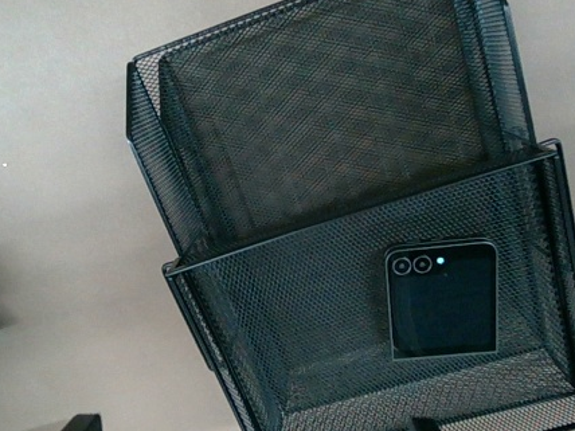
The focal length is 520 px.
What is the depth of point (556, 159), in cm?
30.4
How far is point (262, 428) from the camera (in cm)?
40.9
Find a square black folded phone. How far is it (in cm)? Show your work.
Position in the image: (442, 298)
Edge pixels: (389, 303), (498, 295)
Apparent size = sqrt((498 - 389)^2 + (303 - 295)^2) = 109 px
Actual size: about 7.0 cm
Distance = focal length * actual size / apparent size = 520 * 7.0 / 109 = 33.4 cm
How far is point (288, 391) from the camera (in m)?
0.505
